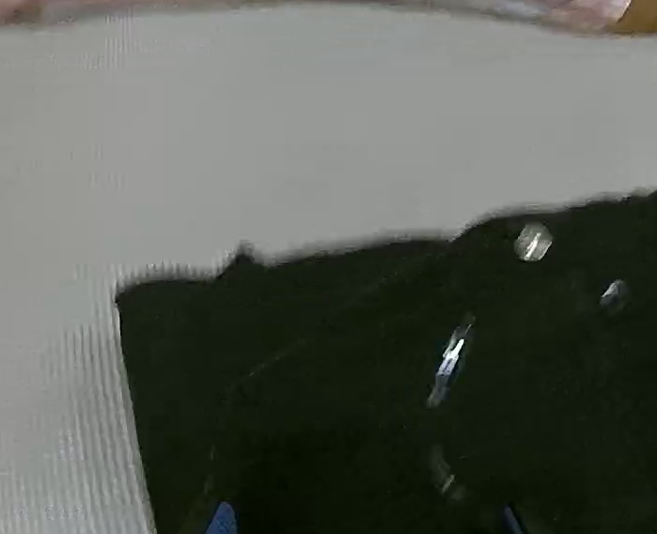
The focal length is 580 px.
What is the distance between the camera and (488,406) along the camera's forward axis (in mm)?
162

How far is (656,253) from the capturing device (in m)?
0.19

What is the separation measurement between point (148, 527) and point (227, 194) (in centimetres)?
15.8

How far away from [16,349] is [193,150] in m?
0.14

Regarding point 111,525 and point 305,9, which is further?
point 305,9

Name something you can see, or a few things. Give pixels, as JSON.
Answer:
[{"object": "black pants", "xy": [454, 436]}]

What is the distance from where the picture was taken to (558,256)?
0.19 meters

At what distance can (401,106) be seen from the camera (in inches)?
13.72

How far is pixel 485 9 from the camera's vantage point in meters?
0.49

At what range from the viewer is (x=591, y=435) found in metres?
0.16

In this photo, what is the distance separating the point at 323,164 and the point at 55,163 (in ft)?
0.45

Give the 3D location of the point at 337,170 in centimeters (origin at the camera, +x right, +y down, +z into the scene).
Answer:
(0.5, -5.0, 29.5)

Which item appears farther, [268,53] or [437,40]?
[437,40]

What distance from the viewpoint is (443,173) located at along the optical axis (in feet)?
1.02

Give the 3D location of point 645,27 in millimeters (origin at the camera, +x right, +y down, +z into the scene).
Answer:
(446, -367, 701)

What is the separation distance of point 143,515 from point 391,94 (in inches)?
11.19

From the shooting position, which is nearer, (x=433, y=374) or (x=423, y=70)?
(x=433, y=374)

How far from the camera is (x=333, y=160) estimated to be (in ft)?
0.98
